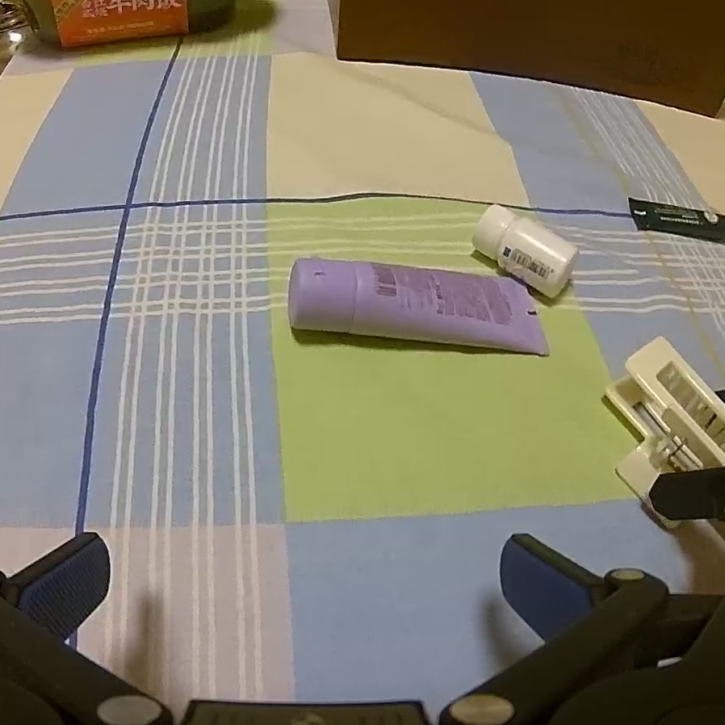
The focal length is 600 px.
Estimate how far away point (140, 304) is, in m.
0.255
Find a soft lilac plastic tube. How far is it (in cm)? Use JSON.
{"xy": [329, 294], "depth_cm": 22.8}
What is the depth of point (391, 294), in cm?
23.0
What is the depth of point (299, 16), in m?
0.429
